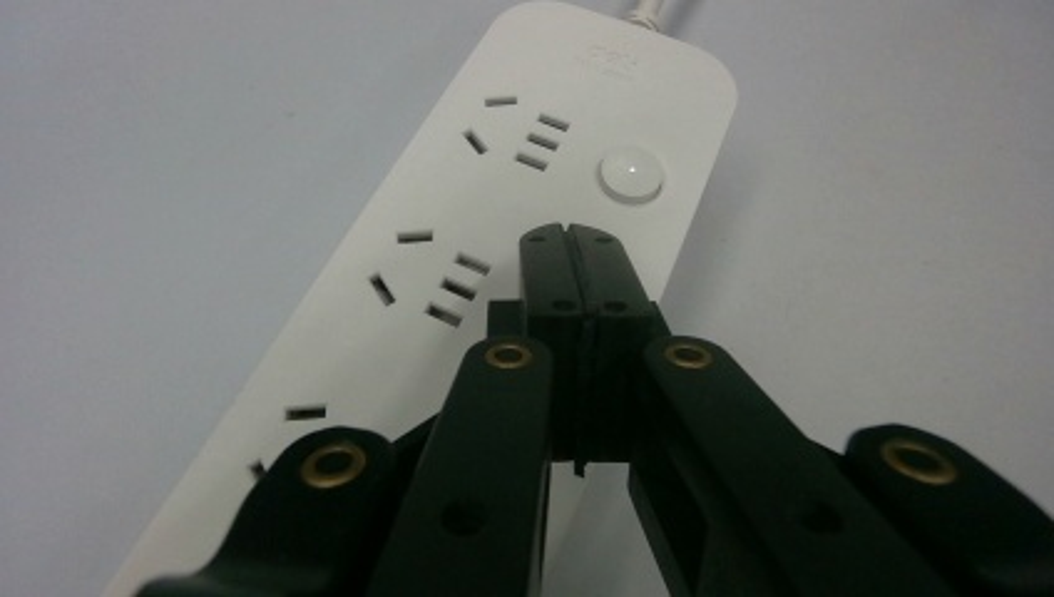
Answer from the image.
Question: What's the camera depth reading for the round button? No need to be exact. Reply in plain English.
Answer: The distance between the lens and the round button is 12 cm.

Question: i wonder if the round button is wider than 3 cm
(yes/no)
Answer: No.

